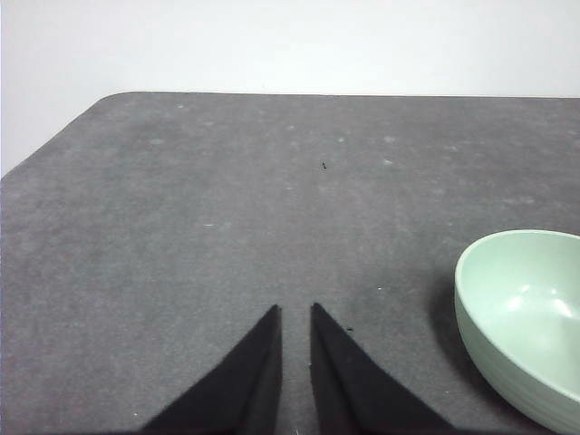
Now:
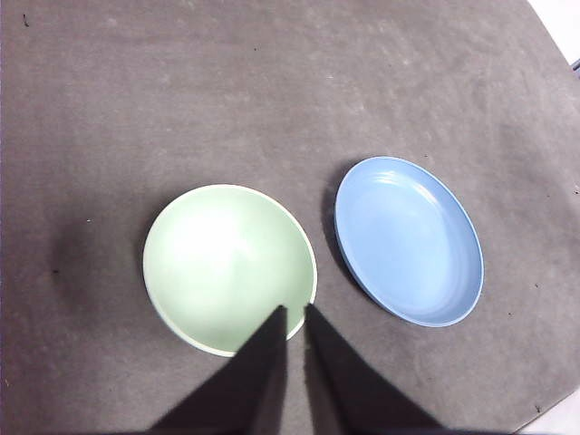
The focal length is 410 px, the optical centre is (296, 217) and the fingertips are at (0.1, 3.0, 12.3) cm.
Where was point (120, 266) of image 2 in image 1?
[418, 334]
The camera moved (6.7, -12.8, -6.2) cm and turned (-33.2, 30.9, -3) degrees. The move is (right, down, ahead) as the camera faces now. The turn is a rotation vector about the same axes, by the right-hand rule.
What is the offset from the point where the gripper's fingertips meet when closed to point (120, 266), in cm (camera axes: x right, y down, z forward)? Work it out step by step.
In image 1: (418, 334)
Lens distortion: small
Corrected for the turn = (418, 334) rotated by (33.2, -30.9, 3) degrees = (185, 83)
Disparity in y = 83 - 266 = -183 px
Pixels from centre = 83 - 217 = -134 px
Depth = (focal length · move down - pixels from centre · move ahead) / disparity = (410 · (-12.8) - (-134) · (-6.2)) / (-183) = (-5248 - 830.8) / (-183) = -6078.8 / (-183) = 33.2 cm
Right of the camera ≈ -14.1 cm
Down from the camera ≈ 3.9 cm
From the fingertips = (right, down, depth) - fingertips = (-14.1, 3.9, 33.2) - (0.1, 3.0, 12.3) = (-14.2, 0.9, 20.9) cm
Between the fingers? no
